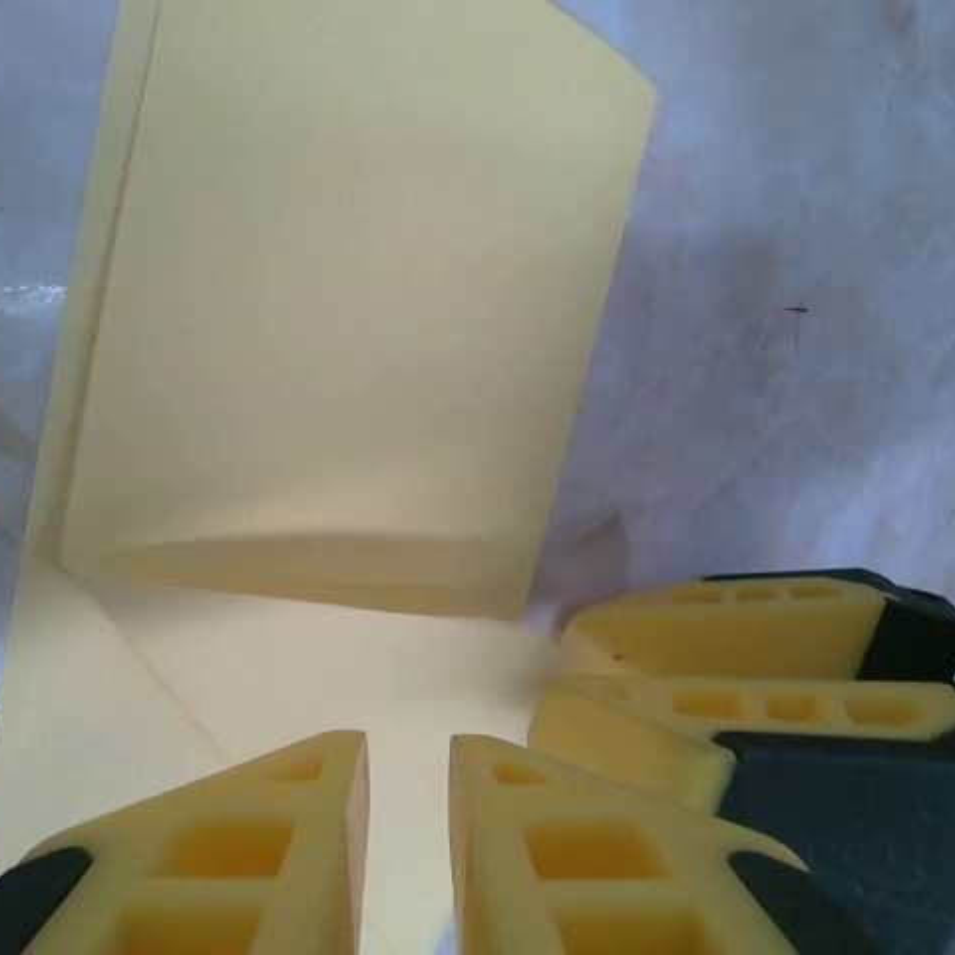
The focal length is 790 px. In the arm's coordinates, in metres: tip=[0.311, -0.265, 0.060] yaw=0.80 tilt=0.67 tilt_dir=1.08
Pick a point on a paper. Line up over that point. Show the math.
Paper: at (359, 203)
Going straight down, the gripper lands at: (244, 632)
Error right in the picture ≈ 0.023 m
Error up in the picture ≈ 0.067 m
Picture right, in the arm's axes = (cos(yaw), sin(yaw)) = (cos(0.80), sin(0.80)) = (0.697, 0.717)
Picture up, in the arm's axes = (-sin(yaw), cos(yaw)) = (-0.717, 0.697)
Move = error right * picture right + error up * picture up = 0.023 * (0.697, 0.717) + 0.067 * (-0.717, 0.697) = (-0.032, 0.063) m
Goal = tip + move = (0.311, -0.265) + (-0.032, 0.063) = (0.279, -0.202) m
Distance to move = sqrt((-0.032)^2 + 0.063^2) = 0.071 m
Lined up already (within 0.02 m)? 0.071 >= 0.02, so no
